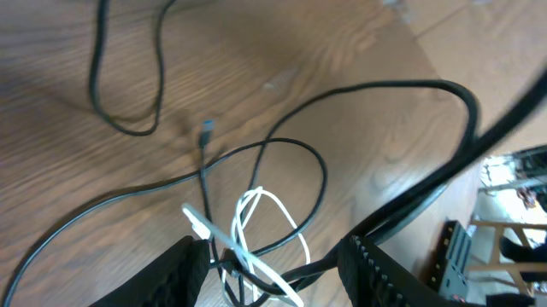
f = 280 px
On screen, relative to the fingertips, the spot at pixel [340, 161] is higher.
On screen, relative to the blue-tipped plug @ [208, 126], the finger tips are lower.
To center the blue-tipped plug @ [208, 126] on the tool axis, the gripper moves 8.4 cm to the left and 5.0 cm down.
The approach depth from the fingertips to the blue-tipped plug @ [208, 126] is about 25.6 cm.
